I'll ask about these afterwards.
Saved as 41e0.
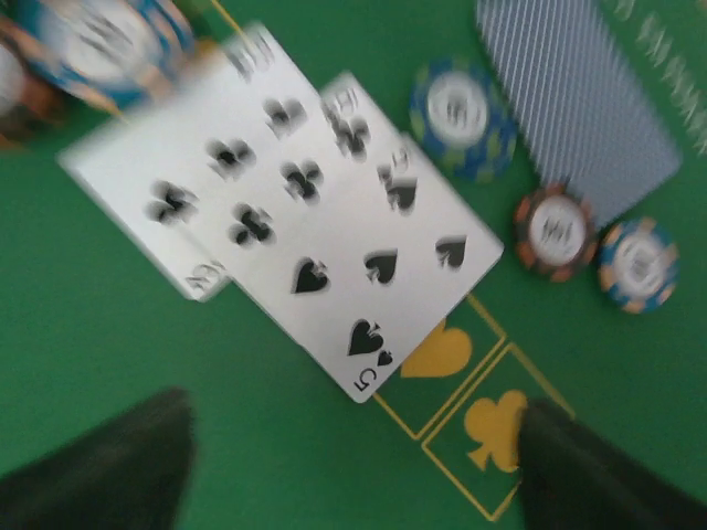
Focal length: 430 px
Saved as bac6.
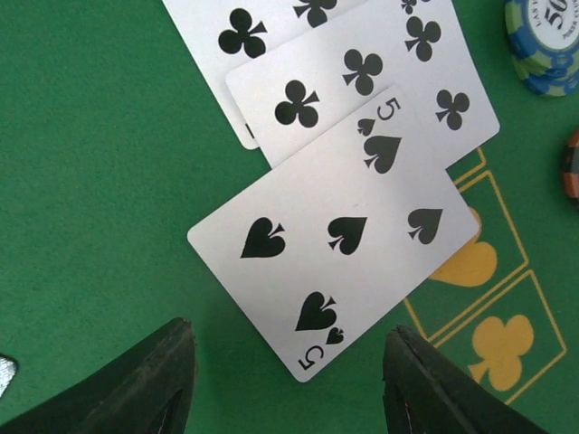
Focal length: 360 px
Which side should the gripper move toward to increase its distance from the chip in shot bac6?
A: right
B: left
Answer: B
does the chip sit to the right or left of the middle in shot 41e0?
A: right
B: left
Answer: A
